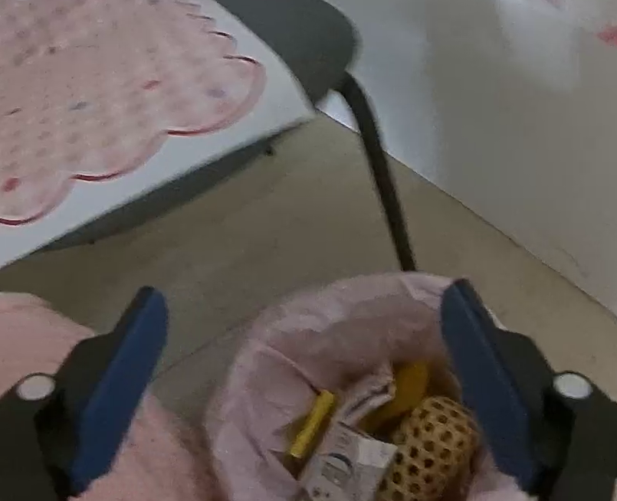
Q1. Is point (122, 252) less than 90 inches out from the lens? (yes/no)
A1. Yes.

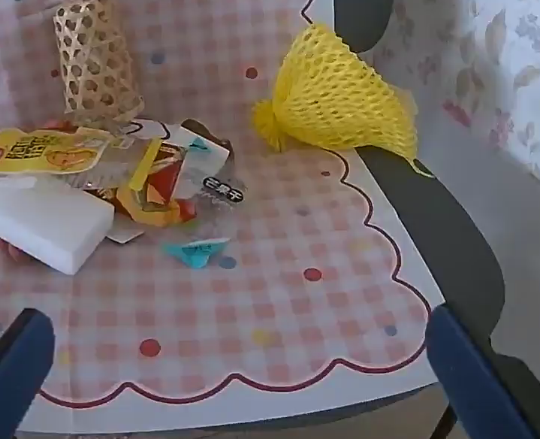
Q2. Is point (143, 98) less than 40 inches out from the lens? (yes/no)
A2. Yes.

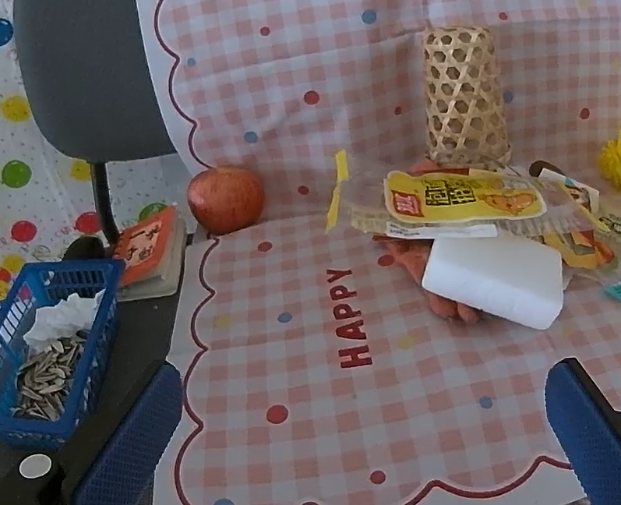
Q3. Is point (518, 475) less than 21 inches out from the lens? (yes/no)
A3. Yes.

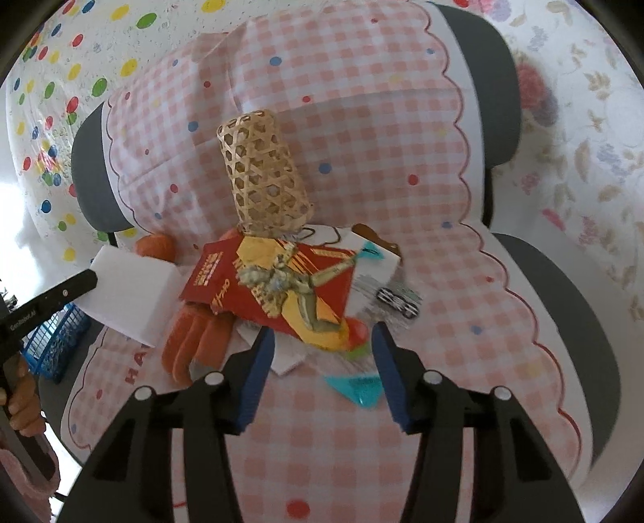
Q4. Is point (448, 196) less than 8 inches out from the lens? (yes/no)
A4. No.

